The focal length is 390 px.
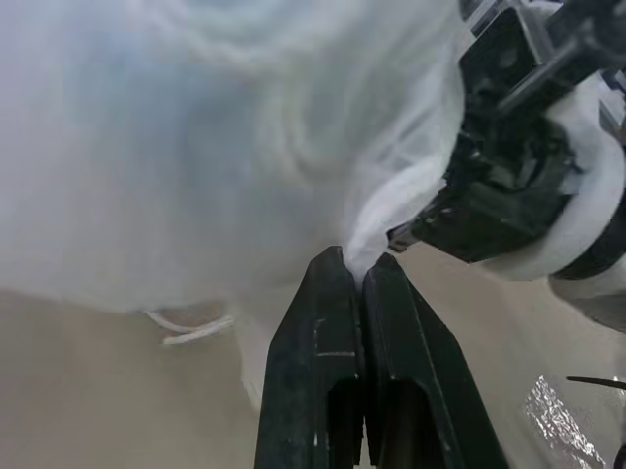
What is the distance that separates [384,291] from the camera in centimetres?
7.0

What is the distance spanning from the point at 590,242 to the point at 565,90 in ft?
0.154

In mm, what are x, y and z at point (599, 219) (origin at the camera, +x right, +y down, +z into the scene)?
(83, -5, 110)

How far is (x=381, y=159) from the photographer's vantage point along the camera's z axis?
0.079m

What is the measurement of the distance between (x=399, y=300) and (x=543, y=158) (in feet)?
0.232

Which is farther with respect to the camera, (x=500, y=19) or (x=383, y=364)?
(x=500, y=19)

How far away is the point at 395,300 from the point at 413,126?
0.111 ft

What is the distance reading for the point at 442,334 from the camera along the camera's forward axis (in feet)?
0.212

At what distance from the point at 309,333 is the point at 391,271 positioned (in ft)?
0.068

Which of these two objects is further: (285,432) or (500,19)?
(500,19)

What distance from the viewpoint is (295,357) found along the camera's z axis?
0.061m

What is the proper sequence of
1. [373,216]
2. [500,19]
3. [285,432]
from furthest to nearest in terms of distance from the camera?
[500,19] → [373,216] → [285,432]

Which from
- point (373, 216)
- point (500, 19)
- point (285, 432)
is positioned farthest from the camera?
point (500, 19)

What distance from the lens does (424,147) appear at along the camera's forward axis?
75mm

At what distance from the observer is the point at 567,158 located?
0.355 feet

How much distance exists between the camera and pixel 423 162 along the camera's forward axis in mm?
76

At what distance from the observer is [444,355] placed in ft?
0.201

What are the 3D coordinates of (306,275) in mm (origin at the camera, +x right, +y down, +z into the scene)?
(-1, 8, 75)

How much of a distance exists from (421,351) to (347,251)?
0.96 inches

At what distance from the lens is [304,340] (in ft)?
0.207

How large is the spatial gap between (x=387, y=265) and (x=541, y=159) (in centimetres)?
6.6

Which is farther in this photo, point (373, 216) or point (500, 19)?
point (500, 19)

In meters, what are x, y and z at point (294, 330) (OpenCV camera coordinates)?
(-0.003, 0.016, 0.065)
